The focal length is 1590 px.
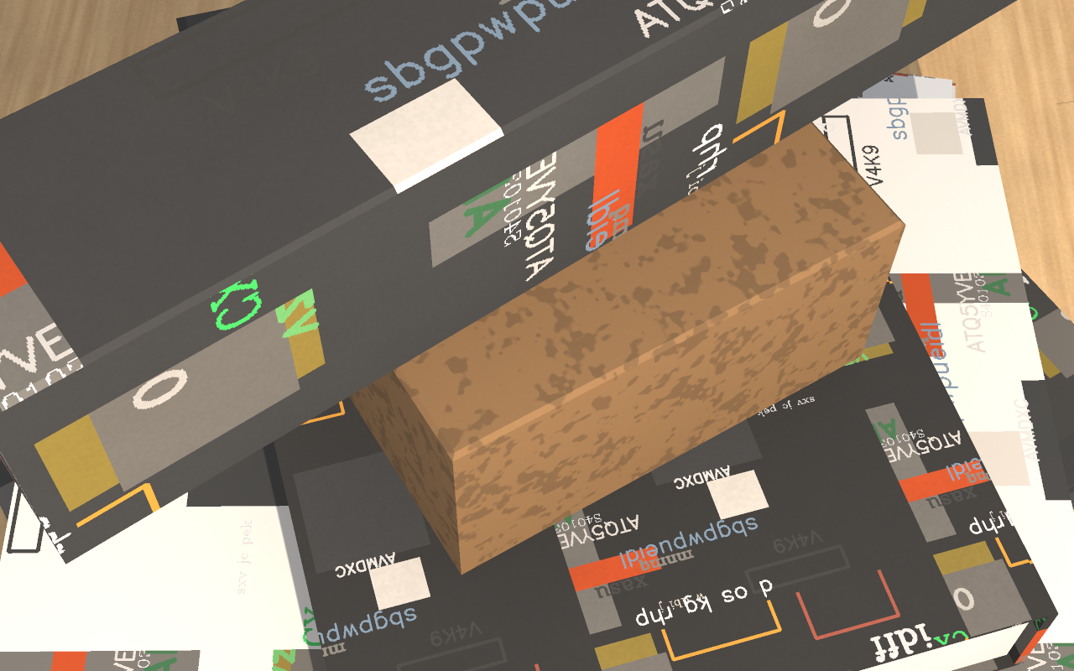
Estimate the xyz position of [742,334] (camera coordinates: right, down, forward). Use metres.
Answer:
(0.032, 0.000, 0.252)

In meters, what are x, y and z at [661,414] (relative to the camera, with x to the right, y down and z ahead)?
(0.020, 0.013, 0.258)

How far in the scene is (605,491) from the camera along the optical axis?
0.270 metres

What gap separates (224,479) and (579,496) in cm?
7.4

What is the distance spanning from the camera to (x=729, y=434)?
0.279 metres

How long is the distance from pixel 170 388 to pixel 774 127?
10.8 cm

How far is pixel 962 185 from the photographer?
339mm

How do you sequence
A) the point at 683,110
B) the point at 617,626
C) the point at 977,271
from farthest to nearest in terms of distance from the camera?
the point at 977,271, the point at 617,626, the point at 683,110

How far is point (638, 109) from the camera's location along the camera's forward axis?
22.6cm

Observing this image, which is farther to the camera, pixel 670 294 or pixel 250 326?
pixel 670 294

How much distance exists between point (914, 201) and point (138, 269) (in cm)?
19.2

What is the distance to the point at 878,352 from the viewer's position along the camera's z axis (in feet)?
0.947

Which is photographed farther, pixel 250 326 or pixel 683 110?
pixel 683 110

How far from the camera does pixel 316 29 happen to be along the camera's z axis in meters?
0.219

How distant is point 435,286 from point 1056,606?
13.6 centimetres

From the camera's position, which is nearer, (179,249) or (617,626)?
(179,249)

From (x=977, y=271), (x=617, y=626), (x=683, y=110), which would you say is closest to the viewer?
(x=683, y=110)

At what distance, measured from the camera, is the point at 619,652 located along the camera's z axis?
257 millimetres

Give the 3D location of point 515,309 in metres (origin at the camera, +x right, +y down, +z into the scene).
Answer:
(-0.003, -0.004, 0.244)

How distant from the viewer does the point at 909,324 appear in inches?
11.50

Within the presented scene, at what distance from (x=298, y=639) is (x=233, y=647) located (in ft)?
0.037

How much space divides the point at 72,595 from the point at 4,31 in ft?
0.676

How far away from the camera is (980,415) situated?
309mm
